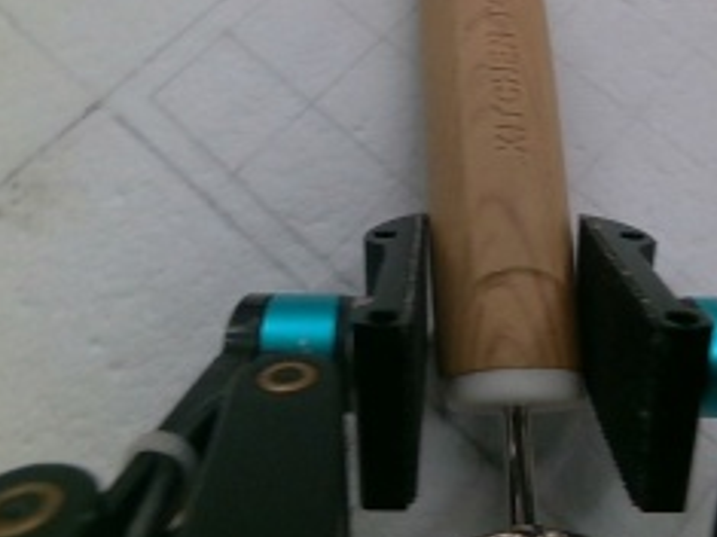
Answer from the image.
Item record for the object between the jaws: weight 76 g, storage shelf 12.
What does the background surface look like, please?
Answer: Whitish, with crossing grey lines
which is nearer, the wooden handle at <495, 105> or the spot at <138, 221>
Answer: It looks like the wooden handle at <495, 105> is nearer.
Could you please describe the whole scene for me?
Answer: A black gripper with bright blue cylindrical parts has its two jaws on either side of a wooden handle. The handle has lettering pressed into it, a white end cap and a thin metal rod coming out of that end. Behind it is a pale surface marked with crossing grey lines.
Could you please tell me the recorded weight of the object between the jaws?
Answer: Its recorded weight is 76 g.
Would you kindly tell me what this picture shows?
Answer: It shows a wooden handle with a white end and a metal rod, positioned between the black jaws of a gripper.
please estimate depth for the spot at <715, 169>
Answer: The spot at <715, 169> sits about 4.5 inches away.
